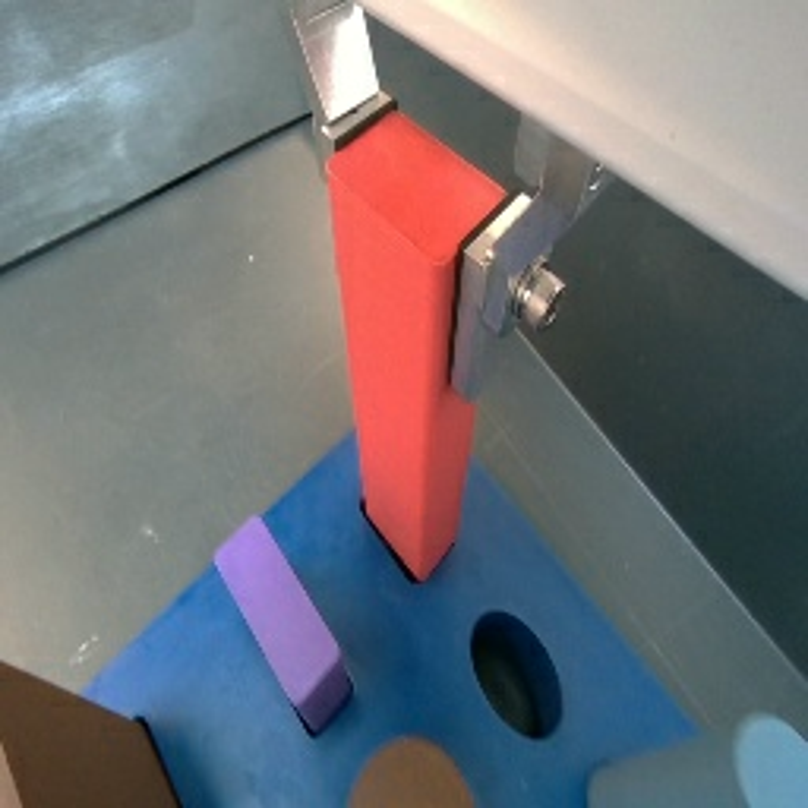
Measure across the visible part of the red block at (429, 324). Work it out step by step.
Physical span ≈ 14.3 cm
Edge pixels: (409, 122), (451, 540)
Span in the image = √((451 − 409)² + (540 − 122)²) = 420 px
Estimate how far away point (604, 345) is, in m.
0.308
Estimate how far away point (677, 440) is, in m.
0.286
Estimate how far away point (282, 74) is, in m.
0.446
